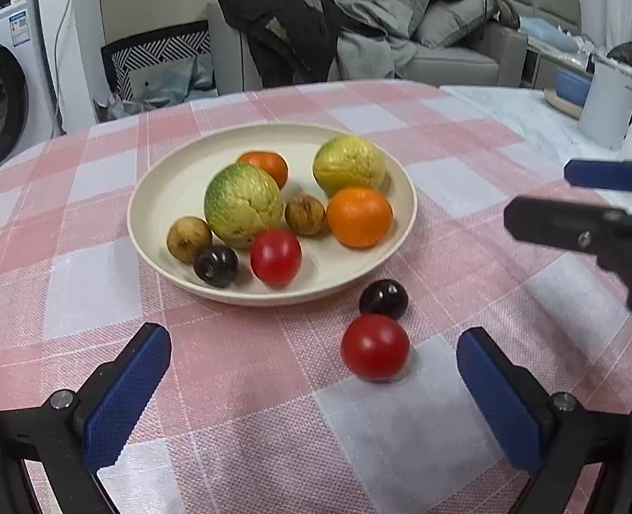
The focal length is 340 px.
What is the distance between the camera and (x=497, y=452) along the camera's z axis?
0.125 metres

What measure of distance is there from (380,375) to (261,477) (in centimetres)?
6.8

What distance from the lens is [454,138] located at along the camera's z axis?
34.6 centimetres

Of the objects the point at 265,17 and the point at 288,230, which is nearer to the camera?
the point at 288,230

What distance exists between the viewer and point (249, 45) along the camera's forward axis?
786 mm

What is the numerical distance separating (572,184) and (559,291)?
0.073 metres

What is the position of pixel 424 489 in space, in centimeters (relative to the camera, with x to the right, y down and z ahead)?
(4.6, 10.0, 11.7)

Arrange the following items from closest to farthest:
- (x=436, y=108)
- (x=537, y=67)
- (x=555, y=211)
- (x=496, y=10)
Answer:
(x=555, y=211), (x=436, y=108), (x=537, y=67), (x=496, y=10)

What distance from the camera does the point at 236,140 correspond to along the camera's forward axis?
0.932 feet

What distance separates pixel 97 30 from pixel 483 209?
5.138 feet

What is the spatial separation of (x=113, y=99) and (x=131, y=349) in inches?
49.46

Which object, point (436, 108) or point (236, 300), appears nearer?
point (236, 300)

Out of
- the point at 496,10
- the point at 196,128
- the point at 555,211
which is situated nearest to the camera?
the point at 555,211

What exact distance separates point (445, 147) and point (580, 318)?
0.222m

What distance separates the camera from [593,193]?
280 mm

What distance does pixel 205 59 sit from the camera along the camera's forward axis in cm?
138.9

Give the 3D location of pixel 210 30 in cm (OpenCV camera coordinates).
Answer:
(-48.5, -101.8, 125.6)

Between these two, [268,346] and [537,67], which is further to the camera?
[537,67]

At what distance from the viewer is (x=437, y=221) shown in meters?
0.240

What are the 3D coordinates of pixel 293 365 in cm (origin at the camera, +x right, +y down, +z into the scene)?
(-1.1, 5.3, 16.2)

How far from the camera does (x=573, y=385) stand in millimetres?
143

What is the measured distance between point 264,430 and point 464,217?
8.00 inches

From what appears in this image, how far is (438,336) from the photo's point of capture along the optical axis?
0.173 meters
